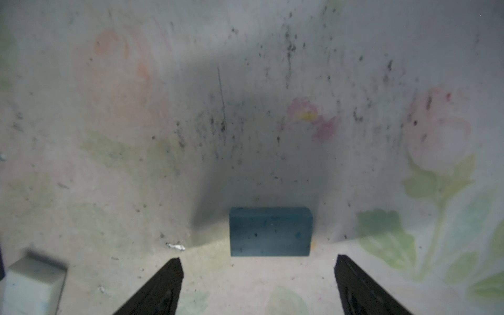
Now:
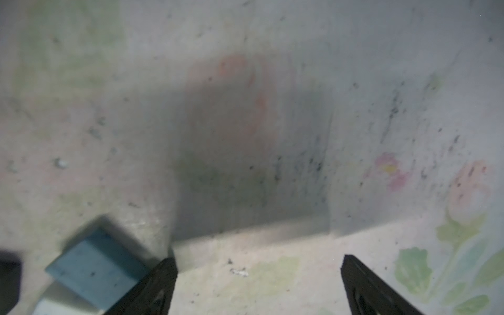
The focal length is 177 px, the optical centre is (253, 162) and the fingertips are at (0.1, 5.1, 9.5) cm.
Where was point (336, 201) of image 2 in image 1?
[254, 162]
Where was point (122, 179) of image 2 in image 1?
[49, 164]
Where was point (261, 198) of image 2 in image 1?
[173, 167]
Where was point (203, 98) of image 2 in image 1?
[90, 79]
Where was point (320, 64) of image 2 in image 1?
[189, 19]
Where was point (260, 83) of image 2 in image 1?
[136, 53]
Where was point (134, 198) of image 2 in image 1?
[62, 180]
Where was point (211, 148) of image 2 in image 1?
[111, 124]
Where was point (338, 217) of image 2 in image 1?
[263, 180]
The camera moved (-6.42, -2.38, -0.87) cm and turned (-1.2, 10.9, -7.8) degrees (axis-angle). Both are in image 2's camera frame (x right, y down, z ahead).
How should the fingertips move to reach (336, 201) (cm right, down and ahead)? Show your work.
In image 1: (254, 162)
Lens distortion: small
Corrected for the turn = (254, 162) rotated by (1.2, -10.9, 7.8) degrees = (220, 156)
Parallax in x = 220 − 336 = -116 px
Pixels from centre = 220 − 253 = -33 px
Depth = (focal length × move right − pixels from centre × move ahead) ÷ parallax = (177 × (-6.42) − (-33) × (-0.87)) ÷ (-116) = (-1136.34 − 28.71) ÷ (-116) = -1165.05 ÷ (-116) = 10.0 cm
Right of the camera = (x − centre x) × depth ÷ focal length = (336 − 253) × 10.0 ÷ 177 = 4.7 cm
Down from the camera = (y − centre y) × depth ÷ focal length = (201 − 162) × 10.0 ÷ 177 = 2.2 cm
Offset = (right, down, depth) − fingertips = (4.7, 2.2, 10.0) − (0.1, 5.1, 9.5) = (4.6, -2.9, 0.5) cm
Would closing now pinch that exact spot? no
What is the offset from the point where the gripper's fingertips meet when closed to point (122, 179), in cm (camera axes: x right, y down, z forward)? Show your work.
In image 1: (49, 164)
Lens distortion: small
Corrected for the turn = (49, 164) rotated by (1.2, -10.9, 7.8) degrees = (-51, 121)
Parallax in x = -51 − 122 = -173 px
Pixels from centre = -51 − 253 = -304 px
Depth = (focal length × move right − pixels from centre × move ahead) ÷ parallax = (177 × (-6.42) − (-304) × (-0.87)) ÷ (-173) = (-1136.34 − 264.48) ÷ (-173) = -1400.82 ÷ (-173) = 8.1 cm
Right of the camera = (x − centre x) × depth ÷ focal length = (122 − 253) × 8.1 ÷ 177 = -6.0 cm
Down from the camera = (y − centre y) × depth ÷ focal length = (179 − 162) × 8.1 ÷ 177 = 0.8 cm
Offset = (right, down, depth) − fingertips = (-6.0, 0.8, 8.1) − (0.1, 5.1, 9.5) = (-6.1, -4.3, -1.4) cm
Would closing now pinch that exact spot? no
